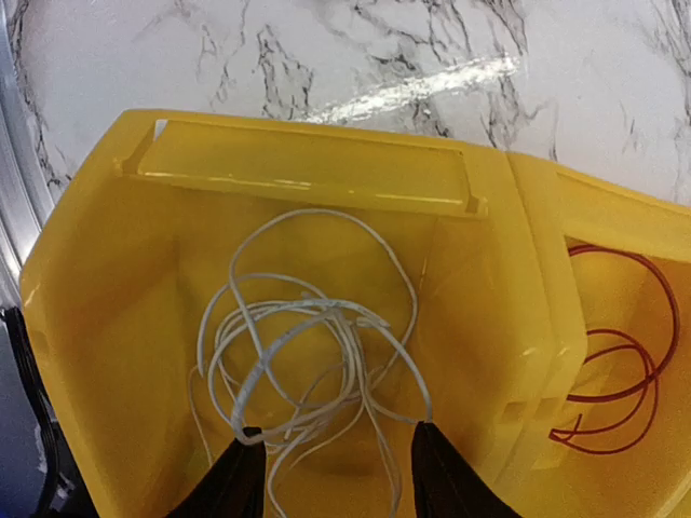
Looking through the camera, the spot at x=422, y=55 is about 12.1 centimetres away.
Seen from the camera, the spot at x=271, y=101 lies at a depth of 12.7 centimetres.
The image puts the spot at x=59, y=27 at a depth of 11.3 centimetres.
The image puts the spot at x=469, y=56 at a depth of 12.1 centimetres.
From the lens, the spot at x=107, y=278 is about 9.4 centimetres away.
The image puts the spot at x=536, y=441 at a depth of 7.3 centimetres.
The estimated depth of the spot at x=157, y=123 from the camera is 9.7 centimetres.
